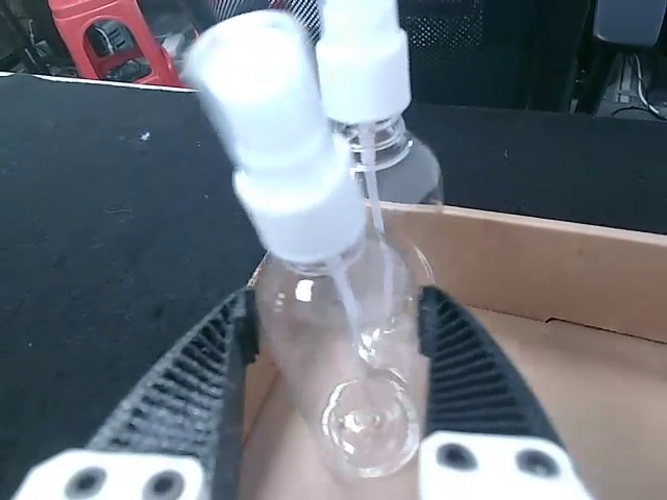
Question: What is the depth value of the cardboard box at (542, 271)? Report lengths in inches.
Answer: 7.1 inches.

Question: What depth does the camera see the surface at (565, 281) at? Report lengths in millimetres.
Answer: Roughly 181 millimetres from the viewpoint.

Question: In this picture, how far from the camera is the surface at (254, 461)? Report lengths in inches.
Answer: 7.2 inches from the camera.

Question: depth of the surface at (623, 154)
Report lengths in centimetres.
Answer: Its depth is about 24.7 centimetres.

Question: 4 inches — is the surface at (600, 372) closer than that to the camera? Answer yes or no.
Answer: no

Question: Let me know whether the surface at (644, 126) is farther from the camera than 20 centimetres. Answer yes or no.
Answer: yes

